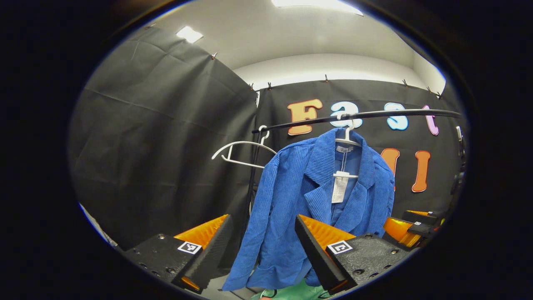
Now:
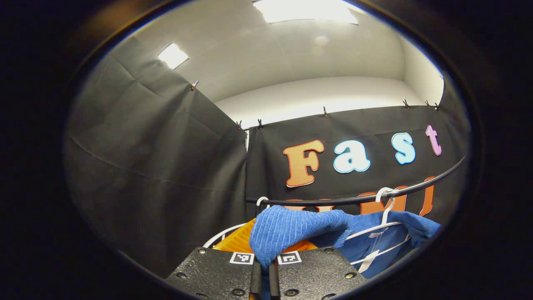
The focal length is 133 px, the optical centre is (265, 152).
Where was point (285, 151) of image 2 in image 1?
[288, 107]
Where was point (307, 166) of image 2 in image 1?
[306, 119]
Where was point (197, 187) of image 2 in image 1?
[214, 129]
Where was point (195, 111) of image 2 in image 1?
[215, 74]
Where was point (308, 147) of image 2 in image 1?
[308, 104]
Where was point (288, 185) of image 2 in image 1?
[289, 133]
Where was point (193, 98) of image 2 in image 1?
[213, 65]
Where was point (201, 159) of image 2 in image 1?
[219, 109]
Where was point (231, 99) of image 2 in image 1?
[245, 67]
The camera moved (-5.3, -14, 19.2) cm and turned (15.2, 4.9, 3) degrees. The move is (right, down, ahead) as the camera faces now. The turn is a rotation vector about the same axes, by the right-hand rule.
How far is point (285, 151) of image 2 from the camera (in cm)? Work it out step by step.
Same point in image 1: (288, 107)
Lens distortion: too large to triangulate
Estimated depth ≈ 96.1 cm
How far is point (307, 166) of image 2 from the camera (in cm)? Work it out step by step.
Same point in image 1: (306, 119)
Lens distortion: too large to triangulate
Estimated depth ≈ 82.3 cm
